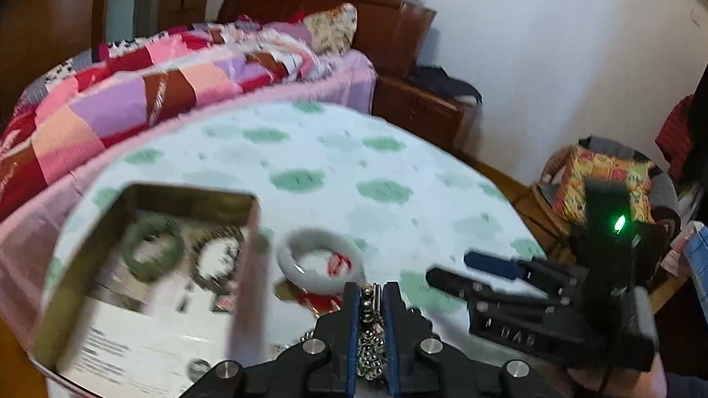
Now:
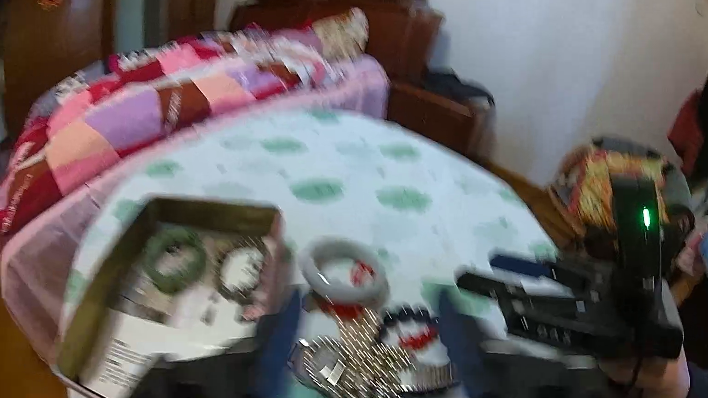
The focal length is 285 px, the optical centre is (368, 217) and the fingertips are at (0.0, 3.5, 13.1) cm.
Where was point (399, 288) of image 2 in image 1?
[376, 280]
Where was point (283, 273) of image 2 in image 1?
[259, 263]
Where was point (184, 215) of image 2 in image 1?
[162, 202]
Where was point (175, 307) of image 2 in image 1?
[151, 296]
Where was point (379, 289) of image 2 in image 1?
[355, 281]
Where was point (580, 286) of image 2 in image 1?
[553, 289]
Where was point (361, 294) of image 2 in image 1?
[336, 285]
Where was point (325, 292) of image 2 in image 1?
[300, 282]
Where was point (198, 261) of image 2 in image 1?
[176, 249]
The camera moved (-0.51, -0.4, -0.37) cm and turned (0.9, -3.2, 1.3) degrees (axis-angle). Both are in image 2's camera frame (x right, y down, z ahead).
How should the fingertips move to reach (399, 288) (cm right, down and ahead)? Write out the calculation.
In image 1: (376, 280)
Lens distortion: small
With the camera's turn undone = (376, 280) rotated by (-0.9, 3.2, -1.3) degrees = (394, 285)
Parallax in x = 394 - 399 = -5 px, too small to triangulate
Estimated depth ≈ 25.1 cm
Right of the camera ≈ 2.8 cm
Down from the camera ≈ 6.4 cm
Offset = (right, down, depth) - fingertips = (2.8, 6.4, 25.1) - (0.0, 3.5, 13.1) = (2.8, 2.9, 12.0) cm
Would closing now pinch that exact spot? no
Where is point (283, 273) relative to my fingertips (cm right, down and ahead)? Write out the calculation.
In image 1: (259, 263)
Lens distortion: small
With the camera's turn undone = (259, 263) rotated by (-0.9, 3.2, -1.3) degrees = (278, 269)
Parallax in x = 278 - 283 = -5 px, too small to triangulate
Estimated depth ≈ 23.6 cm
Right of the camera ≈ -7.3 cm
Down from the camera ≈ 4.9 cm
Offset = (right, down, depth) - fingertips = (-7.3, 4.9, 23.6) - (0.0, 3.5, 13.1) = (-7.3, 1.4, 10.5) cm
Would closing now pinch that exact spot? no
